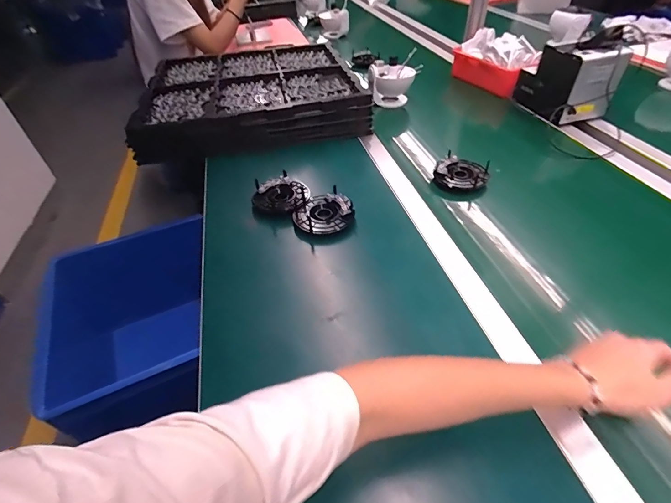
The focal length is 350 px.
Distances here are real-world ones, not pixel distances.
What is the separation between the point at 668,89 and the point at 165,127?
128.0cm

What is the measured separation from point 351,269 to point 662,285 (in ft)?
1.784

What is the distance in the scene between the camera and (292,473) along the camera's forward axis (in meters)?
0.216

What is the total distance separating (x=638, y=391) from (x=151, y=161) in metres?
0.869

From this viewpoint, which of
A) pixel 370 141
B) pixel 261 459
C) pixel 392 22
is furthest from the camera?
pixel 392 22

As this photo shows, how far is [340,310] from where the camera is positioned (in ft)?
1.932

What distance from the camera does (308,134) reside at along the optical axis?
31.86 inches

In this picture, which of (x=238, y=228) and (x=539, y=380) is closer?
(x=539, y=380)

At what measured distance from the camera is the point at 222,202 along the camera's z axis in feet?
2.202

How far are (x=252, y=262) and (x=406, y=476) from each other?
37.4cm

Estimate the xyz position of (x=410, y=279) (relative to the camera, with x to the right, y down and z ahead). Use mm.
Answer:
(117, 43, 556)

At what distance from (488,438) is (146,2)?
1331 millimetres

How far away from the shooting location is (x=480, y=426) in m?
0.385

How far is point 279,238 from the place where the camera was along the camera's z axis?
0.594 m

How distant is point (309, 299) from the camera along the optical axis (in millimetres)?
599

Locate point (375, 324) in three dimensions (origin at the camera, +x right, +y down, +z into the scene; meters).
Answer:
(0.064, 0.118, 0.573)

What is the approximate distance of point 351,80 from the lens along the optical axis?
2.793ft

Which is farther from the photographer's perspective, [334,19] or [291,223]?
[334,19]

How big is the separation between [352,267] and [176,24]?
1.160 meters

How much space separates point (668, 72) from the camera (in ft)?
3.045

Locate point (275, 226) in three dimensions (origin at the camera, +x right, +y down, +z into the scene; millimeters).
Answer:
(-102, -43, 601)

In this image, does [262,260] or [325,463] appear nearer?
[325,463]

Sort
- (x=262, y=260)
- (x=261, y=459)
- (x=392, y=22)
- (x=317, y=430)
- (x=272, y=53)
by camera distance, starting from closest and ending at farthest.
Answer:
(x=261, y=459)
(x=317, y=430)
(x=262, y=260)
(x=272, y=53)
(x=392, y=22)
